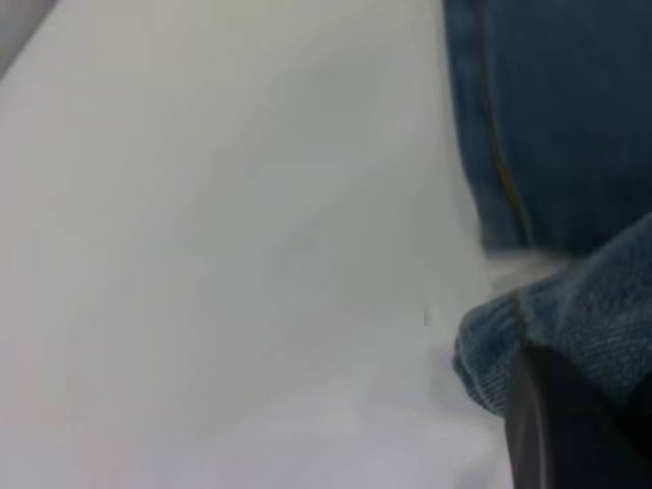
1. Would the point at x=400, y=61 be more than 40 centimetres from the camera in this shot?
no
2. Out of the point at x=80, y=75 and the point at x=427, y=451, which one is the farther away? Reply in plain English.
The point at x=80, y=75 lies farther out.
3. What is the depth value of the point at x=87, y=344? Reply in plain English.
About 31.4 centimetres.
